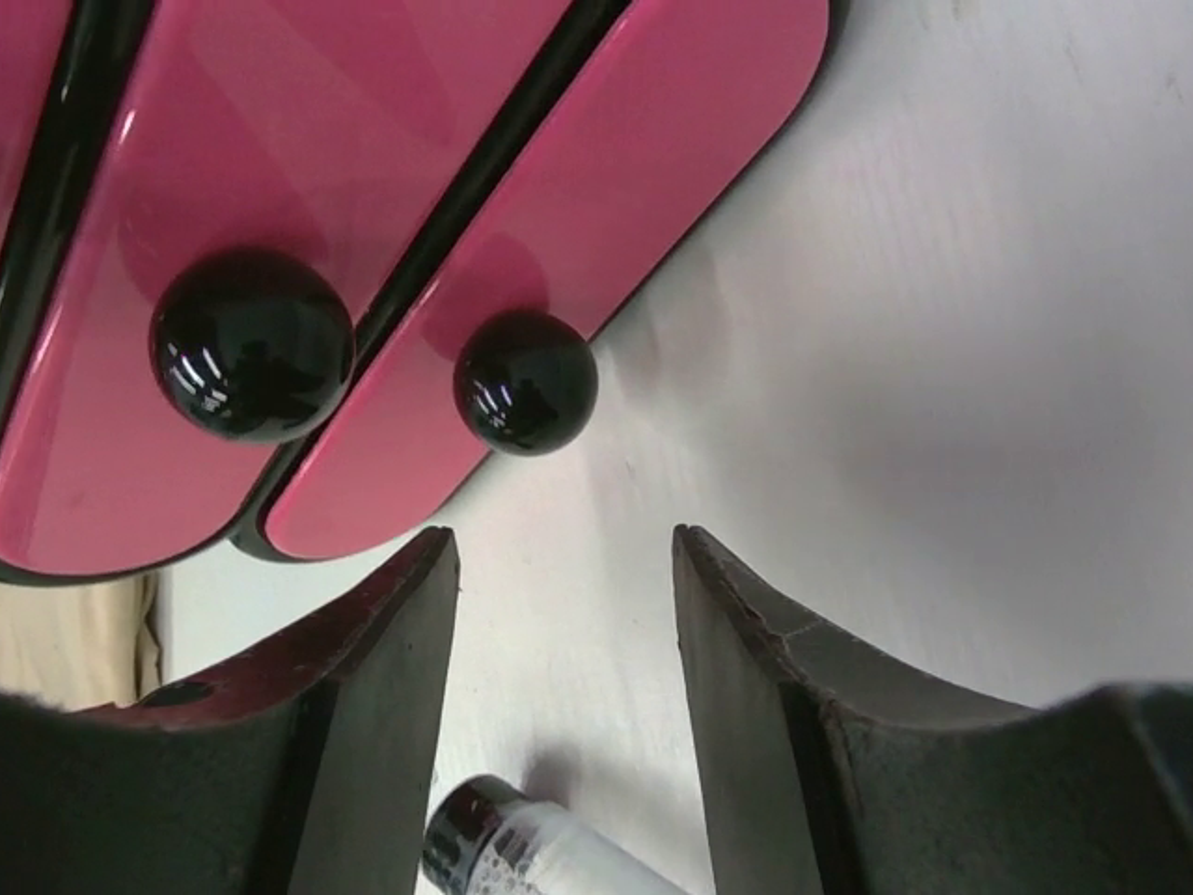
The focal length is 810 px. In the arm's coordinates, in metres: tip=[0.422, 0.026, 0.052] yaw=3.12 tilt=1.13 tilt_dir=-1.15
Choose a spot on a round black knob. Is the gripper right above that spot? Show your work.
Round black knob: pixel (250, 321)
Going straight down, the gripper lands at: (693, 533)
Offset right in the image ≈ -0.013 m
Offset up in the image ≈ 0.034 m
Image right, in the arm's axes = (cos(yaw), sin(yaw)) = (cos(3.12), sin(3.12)) = (-1.000, 0.022)
Image up, in the arm's axes = (-sin(yaw), cos(yaw)) = (-0.022, -1.000)
Move = offset right · image right + offset up · image up = -0.013 · (-1.000, 0.022) + 0.034 · (-0.022, -1.000) = (0.012, -0.034) m
Target = tip + move = (0.422, 0.026) + (0.012, -0.034) = (0.434, -0.008) m
Length of the move = √(0.012² + (-0.034)²) = 0.036 m
Lined up (within 0.02 m)? 0.036 ≥ 0.02, so no
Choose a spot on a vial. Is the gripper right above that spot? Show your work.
Vial: pixel (509, 847)
Going straight down, the gripper lands at: (693, 533)
Offset right in the image ≈ -0.034 m
Offset up in the image ≈ -0.072 m
Image right, in the arm's axes = (cos(yaw), sin(yaw)) = (cos(3.12), sin(3.12)) = (-1.000, 0.022)
Image up, in the arm's axes = (-sin(yaw), cos(yaw)) = (-0.022, -1.000)
Move = offset right · image right + offset up · image up = -0.034 · (-1.000, 0.022) + (-0.072) · (-0.022, -1.000) = (0.036, 0.071) m
Target = tip + move = (0.422, 0.026) + (0.036, 0.071) = (0.458, 0.097) m
Length of the move = √(0.036² + 0.071²) = 0.080 m
Lined up (within 0.02 m)? 0.080 ≥ 0.02, so no
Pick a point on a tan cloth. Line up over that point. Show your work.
Tan cloth: pixel (69, 638)
Going straight down, the gripper lands at: (693, 533)
Offset right in the image ≈ -0.349 m
Offset up in the image ≈ -0.060 m
Image right, in the arm's axes = (cos(yaw), sin(yaw)) = (cos(3.12), sin(3.12)) = (-1.000, 0.022)
Image up, in the arm's axes = (-sin(yaw), cos(yaw)) = (-0.022, -1.000)
Move = offset right · image right + offset up · image up = -0.349 · (-1.000, 0.022) + (-0.060) · (-0.022, -1.000) = (0.350, 0.052) m
Target = tip + move = (0.422, 0.026) + (0.350, 0.052) = (0.772, 0.078) m
Length of the move = √(0.350² + 0.052²) = 0.354 m
Already lined up (within 0.02 m)? 0.354 ≥ 0.02, so no
